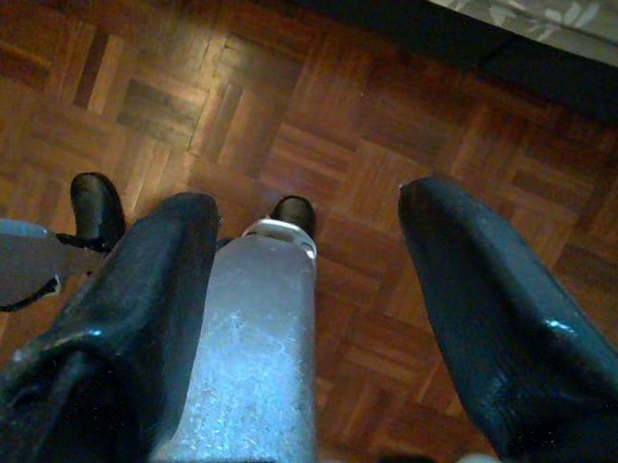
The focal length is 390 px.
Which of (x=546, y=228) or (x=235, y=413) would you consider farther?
(x=546, y=228)

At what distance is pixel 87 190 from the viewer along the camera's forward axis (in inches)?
24.69

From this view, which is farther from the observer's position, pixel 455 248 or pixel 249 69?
pixel 249 69

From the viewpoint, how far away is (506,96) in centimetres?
62.0

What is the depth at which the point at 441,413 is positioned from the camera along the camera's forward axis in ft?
2.29

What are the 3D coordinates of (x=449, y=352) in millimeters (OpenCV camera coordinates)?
(27, 24, 73)

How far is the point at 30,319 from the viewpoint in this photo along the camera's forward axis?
0.70 meters

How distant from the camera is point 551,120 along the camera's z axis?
2.049 feet

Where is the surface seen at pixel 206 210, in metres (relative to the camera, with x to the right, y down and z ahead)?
(-0.024, -0.004, 0.091)

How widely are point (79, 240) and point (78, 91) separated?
255 mm

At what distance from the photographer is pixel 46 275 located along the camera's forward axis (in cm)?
45.6

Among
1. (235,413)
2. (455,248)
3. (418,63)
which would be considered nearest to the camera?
(455,248)

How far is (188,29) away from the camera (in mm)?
616

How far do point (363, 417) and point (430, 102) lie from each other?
0.56 metres

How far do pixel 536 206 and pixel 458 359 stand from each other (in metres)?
0.68

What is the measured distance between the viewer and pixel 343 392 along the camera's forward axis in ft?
2.29

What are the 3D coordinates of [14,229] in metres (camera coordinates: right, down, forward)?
(-0.309, 0.003, 0.405)

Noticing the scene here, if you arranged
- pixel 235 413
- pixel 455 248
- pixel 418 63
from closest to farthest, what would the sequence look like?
pixel 455 248 → pixel 235 413 → pixel 418 63

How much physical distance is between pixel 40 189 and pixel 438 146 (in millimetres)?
675

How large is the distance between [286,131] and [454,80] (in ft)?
0.92

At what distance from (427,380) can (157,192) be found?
1.887 feet

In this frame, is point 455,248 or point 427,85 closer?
point 455,248

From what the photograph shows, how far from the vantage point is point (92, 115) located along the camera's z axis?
0.64 meters
